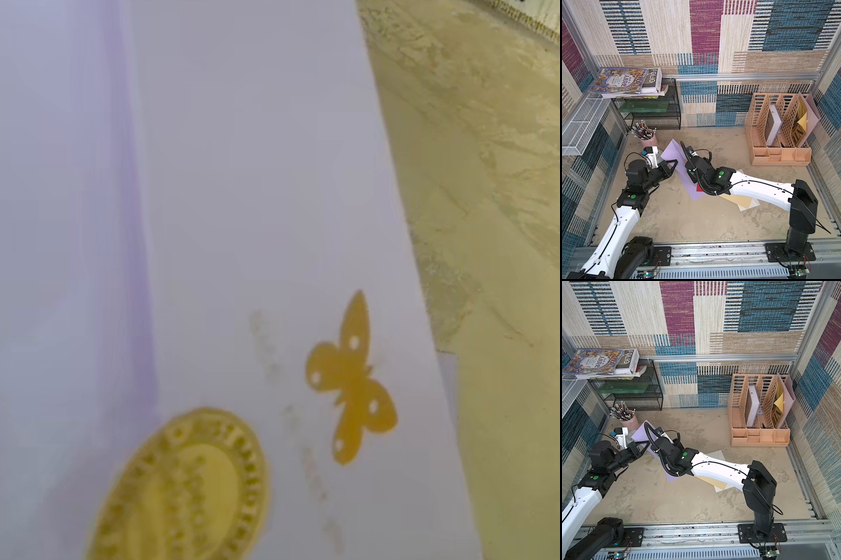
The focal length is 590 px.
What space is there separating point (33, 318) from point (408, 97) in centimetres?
39.6

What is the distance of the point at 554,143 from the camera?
407 mm

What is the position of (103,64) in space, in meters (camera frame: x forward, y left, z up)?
(0.080, 0.019, 0.023)

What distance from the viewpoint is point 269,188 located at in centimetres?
10.0

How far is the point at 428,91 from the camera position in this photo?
43.3 cm

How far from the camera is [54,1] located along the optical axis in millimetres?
82

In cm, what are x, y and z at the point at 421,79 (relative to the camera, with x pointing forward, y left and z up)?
(43.8, -10.7, 14.0)

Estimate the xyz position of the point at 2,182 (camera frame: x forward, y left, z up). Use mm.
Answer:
(75, 28, 9)

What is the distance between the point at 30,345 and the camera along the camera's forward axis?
0.08 m

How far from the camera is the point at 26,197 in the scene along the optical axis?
7.6cm

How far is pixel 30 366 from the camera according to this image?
75mm

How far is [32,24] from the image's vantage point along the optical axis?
7.7 centimetres

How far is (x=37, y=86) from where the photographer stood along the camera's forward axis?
77 millimetres

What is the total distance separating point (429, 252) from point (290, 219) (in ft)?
0.91
